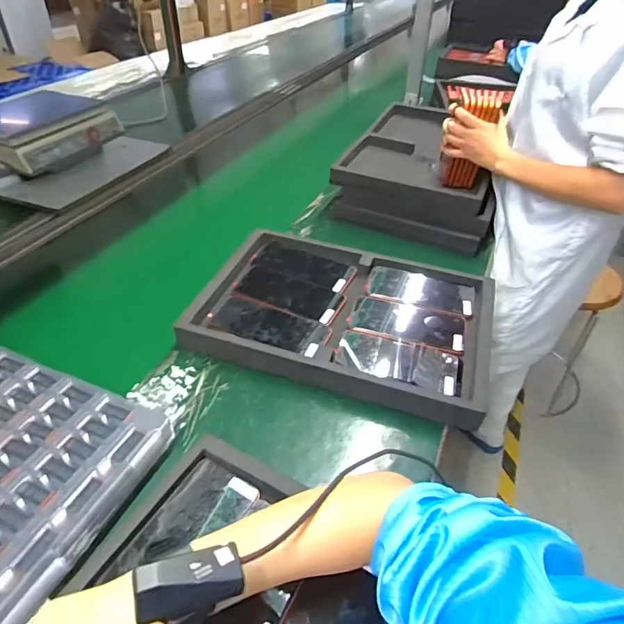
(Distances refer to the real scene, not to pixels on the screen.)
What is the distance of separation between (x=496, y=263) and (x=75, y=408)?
2.632 feet

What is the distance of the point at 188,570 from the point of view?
30.0 centimetres

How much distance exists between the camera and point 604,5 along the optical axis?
72.4 centimetres

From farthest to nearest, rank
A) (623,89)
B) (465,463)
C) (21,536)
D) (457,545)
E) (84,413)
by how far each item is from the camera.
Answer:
(465,463), (623,89), (84,413), (21,536), (457,545)

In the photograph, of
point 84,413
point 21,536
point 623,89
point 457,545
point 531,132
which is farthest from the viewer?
point 531,132

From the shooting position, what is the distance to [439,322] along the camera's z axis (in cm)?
69.0

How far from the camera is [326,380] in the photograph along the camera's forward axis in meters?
0.608

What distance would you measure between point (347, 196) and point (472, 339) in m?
0.430

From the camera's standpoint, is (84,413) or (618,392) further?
(618,392)

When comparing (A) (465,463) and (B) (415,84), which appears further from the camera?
(B) (415,84)

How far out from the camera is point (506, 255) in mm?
923

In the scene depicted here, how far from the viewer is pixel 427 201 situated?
35.71 inches

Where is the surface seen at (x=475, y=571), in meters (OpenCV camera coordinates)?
(0.099, 0.158, 0.282)

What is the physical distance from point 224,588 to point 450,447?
3.625 feet

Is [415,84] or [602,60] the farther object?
[415,84]

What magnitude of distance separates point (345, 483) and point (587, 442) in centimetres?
144.8

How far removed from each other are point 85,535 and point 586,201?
2.775 feet

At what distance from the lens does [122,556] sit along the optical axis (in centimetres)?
42.5

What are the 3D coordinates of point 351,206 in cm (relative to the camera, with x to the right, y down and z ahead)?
(8.2, -22.0, 97.1)

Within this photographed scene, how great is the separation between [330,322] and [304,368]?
106mm

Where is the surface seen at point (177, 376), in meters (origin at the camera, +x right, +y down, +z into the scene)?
(-0.184, 0.088, 0.634)

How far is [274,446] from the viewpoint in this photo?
55.5 cm

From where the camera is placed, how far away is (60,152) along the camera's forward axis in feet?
3.422
